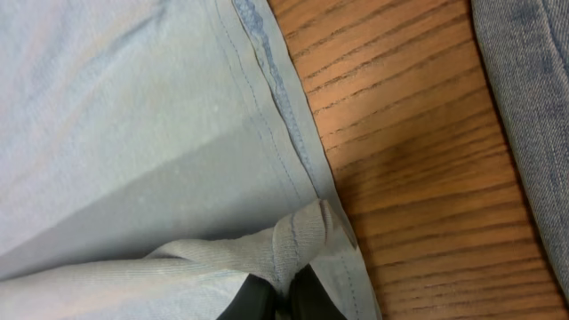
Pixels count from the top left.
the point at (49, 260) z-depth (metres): 0.206
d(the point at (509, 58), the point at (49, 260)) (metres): 0.297
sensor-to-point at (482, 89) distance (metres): 0.124
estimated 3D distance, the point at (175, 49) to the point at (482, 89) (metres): 0.154
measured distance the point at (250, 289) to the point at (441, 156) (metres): 0.108
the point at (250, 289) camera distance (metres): 0.065
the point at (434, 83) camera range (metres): 0.129
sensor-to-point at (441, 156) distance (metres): 0.131
